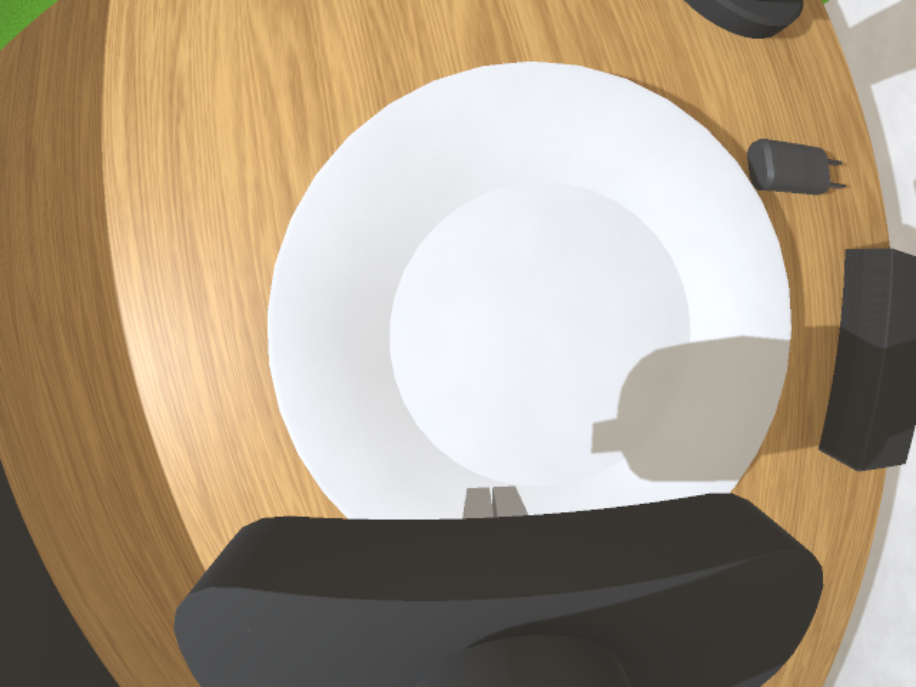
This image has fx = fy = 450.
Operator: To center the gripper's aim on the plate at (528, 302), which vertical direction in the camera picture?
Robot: up
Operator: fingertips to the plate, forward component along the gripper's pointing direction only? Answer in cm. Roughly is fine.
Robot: 4 cm
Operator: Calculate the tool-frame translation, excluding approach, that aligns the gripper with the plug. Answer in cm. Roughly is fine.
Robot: right by 14 cm and up by 14 cm
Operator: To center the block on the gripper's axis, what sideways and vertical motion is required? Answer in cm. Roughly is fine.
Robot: right by 20 cm and up by 5 cm
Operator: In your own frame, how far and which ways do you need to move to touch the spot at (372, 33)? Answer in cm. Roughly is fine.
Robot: left by 5 cm, up by 20 cm and forward by 5 cm
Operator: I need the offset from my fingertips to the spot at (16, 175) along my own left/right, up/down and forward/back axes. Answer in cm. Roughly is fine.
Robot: left by 31 cm, up by 17 cm and forward by 6 cm
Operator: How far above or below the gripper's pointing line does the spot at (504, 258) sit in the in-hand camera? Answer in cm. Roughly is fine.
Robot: up by 9 cm
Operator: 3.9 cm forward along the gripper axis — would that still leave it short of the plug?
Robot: no
